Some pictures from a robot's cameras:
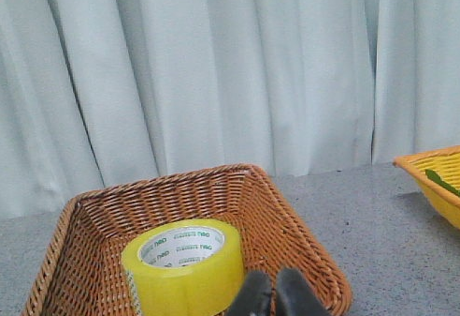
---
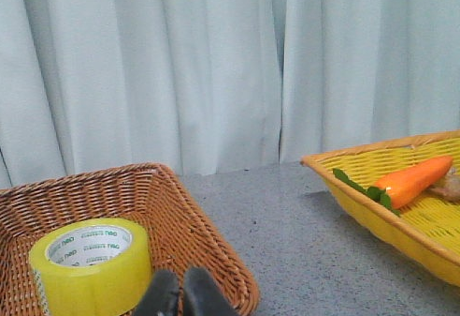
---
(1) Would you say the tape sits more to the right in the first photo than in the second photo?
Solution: yes
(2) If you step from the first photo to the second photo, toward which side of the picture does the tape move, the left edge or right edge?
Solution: left edge
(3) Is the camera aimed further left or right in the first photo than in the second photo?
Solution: left
